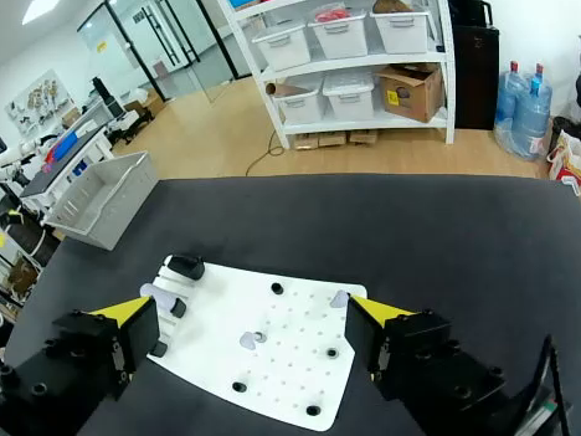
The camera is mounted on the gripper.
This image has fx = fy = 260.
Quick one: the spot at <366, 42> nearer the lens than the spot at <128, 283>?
no
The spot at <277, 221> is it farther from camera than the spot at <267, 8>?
no
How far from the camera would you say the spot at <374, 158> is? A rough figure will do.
152cm
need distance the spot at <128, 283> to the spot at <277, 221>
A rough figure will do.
28cm
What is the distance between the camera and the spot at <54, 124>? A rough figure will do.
273cm
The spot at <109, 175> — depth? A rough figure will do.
63cm
